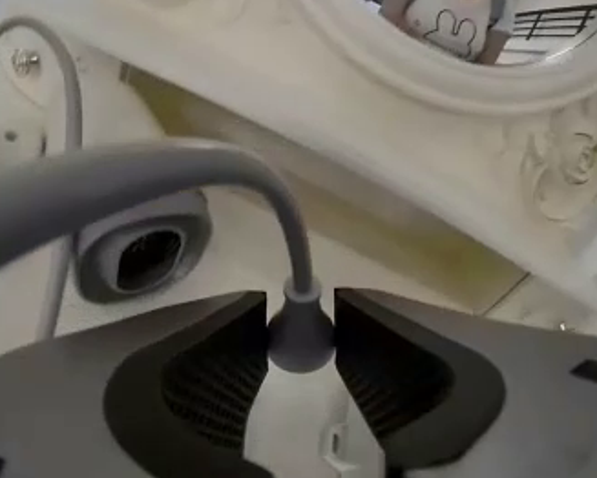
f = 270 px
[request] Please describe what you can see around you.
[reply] My gripper's dark-padded fingers are around a white object with a grey cord, above a pale surface. A grey and white rounded object with a dark opening lies to the left. Behind them is ornate cream-white furniture, with part of a mirror at the top showing someone's light-coloured clothing.
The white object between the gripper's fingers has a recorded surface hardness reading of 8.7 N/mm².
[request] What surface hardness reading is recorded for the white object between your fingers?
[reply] Its recorded surface hardness reading is 8.7 N/mm².
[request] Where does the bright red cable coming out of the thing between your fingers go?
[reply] The cable isn't red but grey, and it arches up and off to the left side of the view.
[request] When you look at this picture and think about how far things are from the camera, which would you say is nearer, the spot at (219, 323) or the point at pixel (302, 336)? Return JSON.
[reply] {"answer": "spot at (219, 323)"}
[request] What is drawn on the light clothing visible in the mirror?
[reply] It has a simple black outline of a rabbit-like character with two upright ears.
